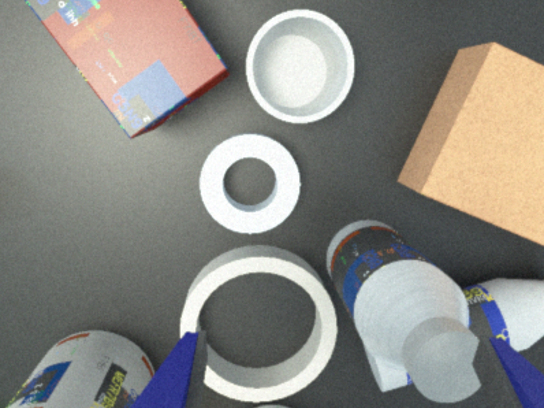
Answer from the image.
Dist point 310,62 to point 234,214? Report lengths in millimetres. 97
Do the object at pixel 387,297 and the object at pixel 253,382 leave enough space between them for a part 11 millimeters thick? No.
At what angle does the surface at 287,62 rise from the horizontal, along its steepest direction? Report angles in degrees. 0
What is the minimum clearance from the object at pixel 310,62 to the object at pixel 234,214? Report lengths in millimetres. 14
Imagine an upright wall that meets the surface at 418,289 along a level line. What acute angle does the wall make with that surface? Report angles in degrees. 25
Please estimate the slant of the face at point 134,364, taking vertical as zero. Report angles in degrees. 0
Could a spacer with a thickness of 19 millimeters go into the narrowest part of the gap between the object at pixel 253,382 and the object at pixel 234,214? No.
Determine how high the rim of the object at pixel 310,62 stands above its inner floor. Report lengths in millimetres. 41
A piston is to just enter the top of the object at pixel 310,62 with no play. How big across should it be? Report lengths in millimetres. 47
